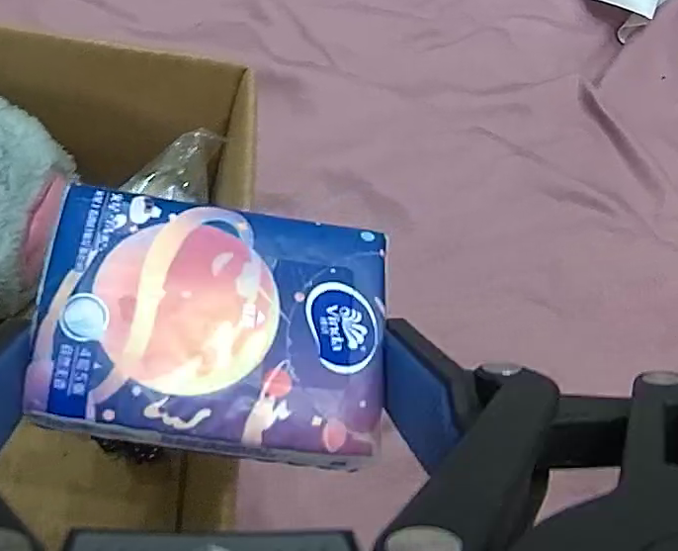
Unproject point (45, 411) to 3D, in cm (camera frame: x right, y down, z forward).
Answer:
(-5.2, 2.6, 12.6)

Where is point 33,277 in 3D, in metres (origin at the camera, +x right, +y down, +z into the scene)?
(-0.109, 0.003, 0.250)

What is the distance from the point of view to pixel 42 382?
0.127m

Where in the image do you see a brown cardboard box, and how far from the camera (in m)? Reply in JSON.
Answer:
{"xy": [60, 82], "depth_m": 0.260}

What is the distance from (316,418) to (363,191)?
0.239m

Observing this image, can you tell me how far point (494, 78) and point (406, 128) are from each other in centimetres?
8.7

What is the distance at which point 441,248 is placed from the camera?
0.361 m

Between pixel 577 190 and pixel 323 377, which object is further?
pixel 577 190

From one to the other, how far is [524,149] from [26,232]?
0.283 metres

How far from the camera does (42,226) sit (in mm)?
247

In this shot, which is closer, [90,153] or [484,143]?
[90,153]

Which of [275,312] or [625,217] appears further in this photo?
[625,217]

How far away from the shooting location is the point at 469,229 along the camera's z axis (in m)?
0.371

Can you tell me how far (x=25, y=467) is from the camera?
256 millimetres

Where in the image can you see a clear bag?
[179, 161]

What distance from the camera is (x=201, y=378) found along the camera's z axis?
13.4cm

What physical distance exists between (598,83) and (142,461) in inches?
14.83

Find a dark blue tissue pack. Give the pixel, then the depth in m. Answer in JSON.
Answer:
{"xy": [209, 329], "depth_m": 0.137}

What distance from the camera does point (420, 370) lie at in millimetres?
131

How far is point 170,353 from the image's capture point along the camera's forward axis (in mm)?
134
